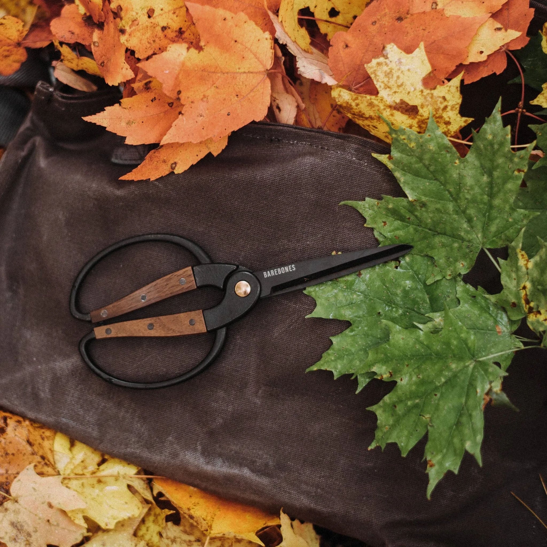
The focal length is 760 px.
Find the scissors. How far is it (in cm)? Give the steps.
Position in the image: (218, 315)
Edge pixels: (73, 315), (409, 247)
Apparent span = √((409 − 73)² + (315 − 247)²) = 343 px
Physical span ≈ 22.1 cm
Distance from the camera = focal length × physical span ÷ apparent span = 760 × 22.1 ÷ 343 = 49.0 cm
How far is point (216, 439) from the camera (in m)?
0.513
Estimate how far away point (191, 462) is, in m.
0.515
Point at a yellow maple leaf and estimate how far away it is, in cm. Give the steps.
Position in the image: (402, 96)
Edge pixels: (332, 90), (460, 101)
Apparent span = √((460 − 332)² + (101 − 90)²) = 128 px
Physical span ≈ 7.8 cm
Distance from the camera = focal length × physical span ÷ apparent span = 760 × 7.8 ÷ 128 = 46.3 cm
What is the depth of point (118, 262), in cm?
52.1
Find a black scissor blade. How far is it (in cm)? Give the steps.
Position in the image: (324, 268)
Edge pixels: (260, 284), (411, 246)
Apparent span = √((411 − 260)² + (284 − 246)²) = 156 px
Physical span ≈ 9.8 cm
Distance from the camera = focal length × physical span ÷ apparent span = 760 × 9.8 ÷ 156 = 47.7 cm
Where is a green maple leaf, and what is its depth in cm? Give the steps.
Position in the image: (442, 381)
Edge pixels: (405, 454), (482, 293)
Apparent span = √((482 − 405)² + (454 − 293)²) = 178 px
Physical span ≈ 10.4 cm
Distance from the camera = focal length × physical span ÷ apparent span = 760 × 10.4 ÷ 178 = 44.4 cm
